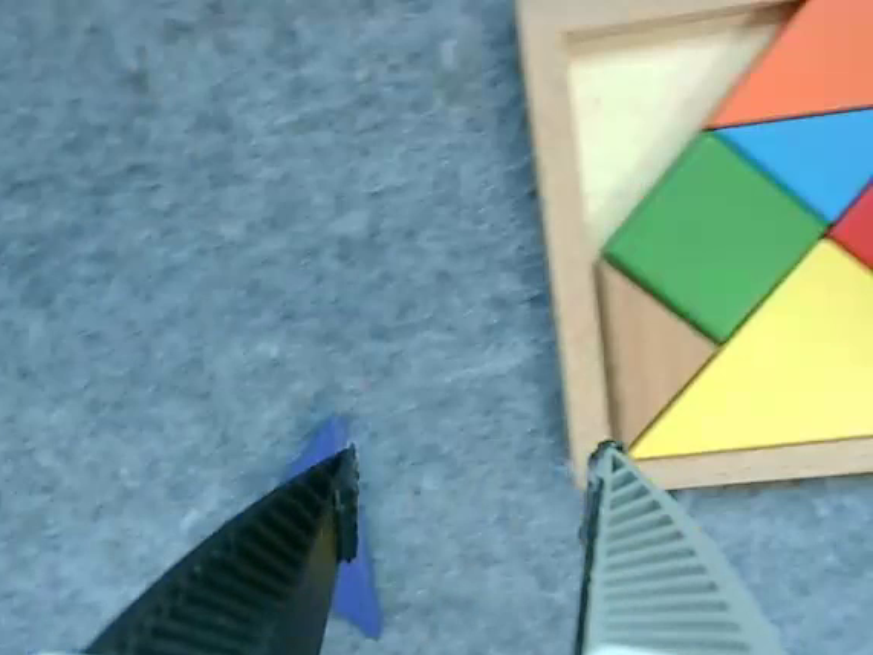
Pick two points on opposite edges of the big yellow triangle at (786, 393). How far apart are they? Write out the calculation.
Physical size ≈ 3.6 cm
Opposite edges: (729, 341), (836, 439)
Size in the image = sqrt((836 - 729)^2 + (439 - 341)^2) = 145 px
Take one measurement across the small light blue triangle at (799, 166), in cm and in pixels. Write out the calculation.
Physical size ≈ 1.9 cm
Opposite edges: (793, 118), (804, 203)
Size in the image = sqrt((804 - 793)^2 + (203 - 118)^2) = 86 px
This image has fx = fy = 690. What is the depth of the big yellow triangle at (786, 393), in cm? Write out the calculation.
Depth = focal length * physical size / size in the image = 690 * 3.6 / 145 = 17.1 cm
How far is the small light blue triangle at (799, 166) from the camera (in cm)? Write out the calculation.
Depth = focal length * physical size / size in the image = 690 * 1.9 / 86 = 15.2 cm
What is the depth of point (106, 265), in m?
0.180
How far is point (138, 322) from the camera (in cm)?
18.3
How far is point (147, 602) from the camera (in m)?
0.089
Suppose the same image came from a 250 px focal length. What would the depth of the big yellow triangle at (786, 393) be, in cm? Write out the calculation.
Depth = focal length * physical size / size in the image = 250 * 3.6 / 145 = 6.2 cm
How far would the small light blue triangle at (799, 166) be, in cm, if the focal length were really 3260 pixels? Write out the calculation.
Depth = focal length * physical size / size in the image = 3260 * 1.9 / 86 = 72.0 cm
